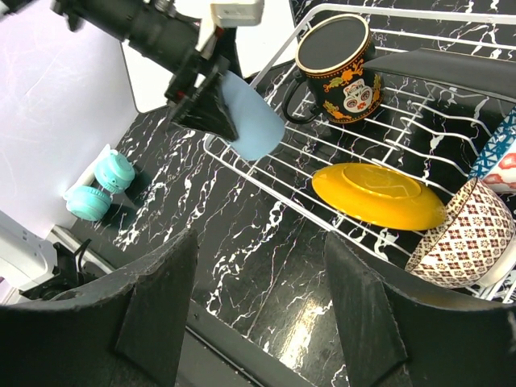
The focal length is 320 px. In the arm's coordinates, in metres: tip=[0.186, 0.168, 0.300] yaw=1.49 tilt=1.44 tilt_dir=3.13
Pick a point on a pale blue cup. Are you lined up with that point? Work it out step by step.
Pale blue cup: at (260, 128)
Going straight down, the gripper lands at: (372, 328)
Gap right in the image ≈ -0.070 m
Gap up in the image ≈ 0.223 m
Image right, in the arm's axes = (cos(yaw), sin(yaw)) = (cos(1.49), sin(1.49)) = (0.081, 0.997)
Image up, in the arm's axes = (-sin(yaw), cos(yaw)) = (-0.997, 0.081)
Move = gap right × image right + gap up × image up = -0.070 × (0.081, 0.997) + 0.223 × (-0.997, 0.081) = (-0.228, -0.052) m
Goal = tip + move = (0.186, 0.168) + (-0.228, -0.052) = (-0.042, 0.116) m
Distance to move = √((-0.228)² + (-0.052)²) = 0.234 m
Lined up (within 0.02 m)? 0.234 ≥ 0.02, so no
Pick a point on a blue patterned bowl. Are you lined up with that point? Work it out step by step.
Blue patterned bowl: at (498, 144)
Going straight down, the gripper lands at: (372, 328)
Gap right in the image ≈ 0.184 m
Gap up in the image ≈ 0.178 m
Image right, in the arm's axes = (cos(yaw), sin(yaw)) = (cos(1.49), sin(1.49)) = (0.081, 0.997)
Image up, in the arm's axes = (-sin(yaw), cos(yaw)) = (-0.997, 0.081)
Move = gap right × image right + gap up × image up = 0.184 × (0.081, 0.997) + 0.178 × (-0.997, 0.081) = (-0.163, 0.198) m
Goal = tip + move = (0.186, 0.168) + (-0.163, 0.198) = (0.023, 0.366) m
Distance to move = √((-0.163)² + 0.198²) = 0.256 m
Lined up (within 0.02 m)? 0.256 ≥ 0.02, so no
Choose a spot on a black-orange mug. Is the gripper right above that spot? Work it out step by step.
Black-orange mug: at (334, 50)
Going straight down, the gripper lands at: (372, 328)
Gap right in the image ≈ 0.037 m (measured in the arm's xy plane; from this camera angle, the point appears left of the landing spot)
Gap up in the image ≈ 0.318 m
Image right, in the arm's axes = (cos(yaw), sin(yaw)) = (cos(1.49), sin(1.49)) = (0.081, 0.997)
Image up, in the arm's axes = (-sin(yaw), cos(yaw)) = (-0.997, 0.081)
Move = gap right × image right + gap up × image up = 0.037 × (0.081, 0.997) + 0.318 × (-0.997, 0.081) = (-0.314, 0.063) m
Goal = tip + move = (0.186, 0.168) + (-0.314, 0.063) = (-0.128, 0.231) m
Distance to move = √((-0.314)² + 0.063²) = 0.320 m
Lined up (within 0.02 m)? 0.320 ≥ 0.02, so no
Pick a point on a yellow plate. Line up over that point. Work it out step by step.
Yellow plate: at (376, 195)
Going straight down, the gripper lands at: (372, 328)
Gap right in the image ≈ 0.045 m
Gap up in the image ≈ 0.107 m
Image right, in the arm's axes = (cos(yaw), sin(yaw)) = (cos(1.49), sin(1.49)) = (0.081, 0.997)
Image up, in the arm's axes = (-sin(yaw), cos(yaw)) = (-0.997, 0.081)
Move = gap right × image right + gap up × image up = 0.045 × (0.081, 0.997) + 0.107 × (-0.997, 0.081) = (-0.103, 0.054) m
Goal = tip + move = (0.186, 0.168) + (-0.103, 0.054) = (0.083, 0.222) m
Distance to move = √((-0.103)² + 0.054²) = 0.116 m
Already lined up (within 0.02 m)? 0.116 ≥ 0.02, so no
